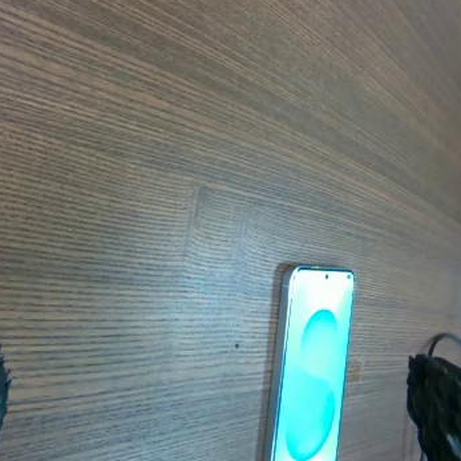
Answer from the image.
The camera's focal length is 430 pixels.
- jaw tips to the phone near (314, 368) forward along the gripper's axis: 12.8cm
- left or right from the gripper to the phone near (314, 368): Right
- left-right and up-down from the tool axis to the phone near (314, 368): Right: 6.1cm; down: 12.5cm
